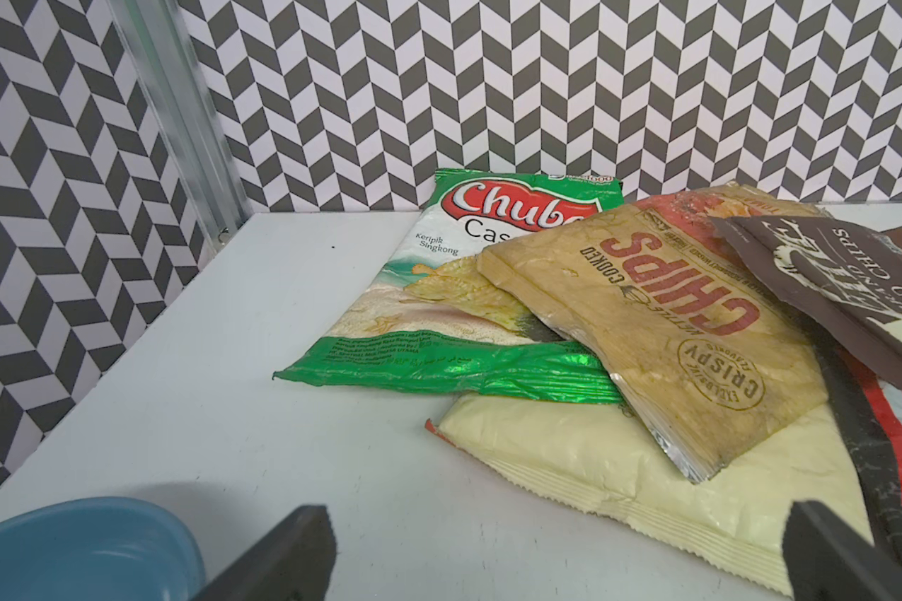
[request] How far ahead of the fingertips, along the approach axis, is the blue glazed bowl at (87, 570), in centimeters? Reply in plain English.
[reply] Along the tool axis, the blue glazed bowl at (87, 570) sits beyond the tool tip by 6.2 centimeters.
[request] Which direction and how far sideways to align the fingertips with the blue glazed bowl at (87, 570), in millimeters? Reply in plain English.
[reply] For the fingers to line up with the blue glazed bowl at (87, 570), the hand should shift 192 millimeters left.
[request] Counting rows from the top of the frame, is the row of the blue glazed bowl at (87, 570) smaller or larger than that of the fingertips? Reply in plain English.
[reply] The row number is larger for the blue glazed bowl at (87, 570).
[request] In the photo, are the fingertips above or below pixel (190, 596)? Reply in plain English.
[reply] The fingertips appear above pixel (190, 596) in the photo.
